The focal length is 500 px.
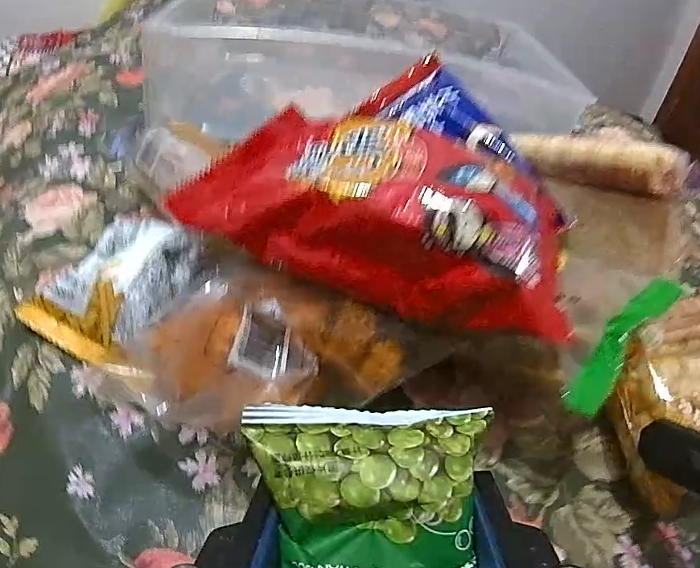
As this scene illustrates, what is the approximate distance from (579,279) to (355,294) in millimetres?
81

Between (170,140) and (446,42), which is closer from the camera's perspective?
(170,140)

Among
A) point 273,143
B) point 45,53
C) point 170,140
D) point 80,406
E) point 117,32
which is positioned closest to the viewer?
point 80,406

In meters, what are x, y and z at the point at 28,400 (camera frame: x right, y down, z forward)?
(-0.116, 0.037, 0.146)

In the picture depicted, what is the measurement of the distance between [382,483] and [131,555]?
0.272ft

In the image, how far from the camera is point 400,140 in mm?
170

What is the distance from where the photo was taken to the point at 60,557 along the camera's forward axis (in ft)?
0.37

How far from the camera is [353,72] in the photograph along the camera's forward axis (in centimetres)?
25.1

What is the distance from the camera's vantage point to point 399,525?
92mm

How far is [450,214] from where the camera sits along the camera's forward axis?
0.444 feet

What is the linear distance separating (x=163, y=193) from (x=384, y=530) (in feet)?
0.54

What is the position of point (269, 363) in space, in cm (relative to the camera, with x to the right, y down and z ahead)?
(-2.2, 2.1, 13.1)

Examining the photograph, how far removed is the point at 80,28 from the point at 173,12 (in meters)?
1.46

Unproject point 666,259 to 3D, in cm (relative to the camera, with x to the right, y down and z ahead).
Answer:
(13.1, -1.5, 17.7)

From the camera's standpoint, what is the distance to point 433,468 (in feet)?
0.32

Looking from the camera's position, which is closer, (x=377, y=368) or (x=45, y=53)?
(x=377, y=368)

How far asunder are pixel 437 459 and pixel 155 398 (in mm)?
103

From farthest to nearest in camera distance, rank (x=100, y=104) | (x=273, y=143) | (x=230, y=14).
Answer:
(x=230, y=14)
(x=100, y=104)
(x=273, y=143)

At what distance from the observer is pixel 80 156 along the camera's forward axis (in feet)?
0.84

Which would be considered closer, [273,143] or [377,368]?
[377,368]

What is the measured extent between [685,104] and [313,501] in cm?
243.9

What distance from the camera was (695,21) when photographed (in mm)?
1608

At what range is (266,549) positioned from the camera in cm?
8.4
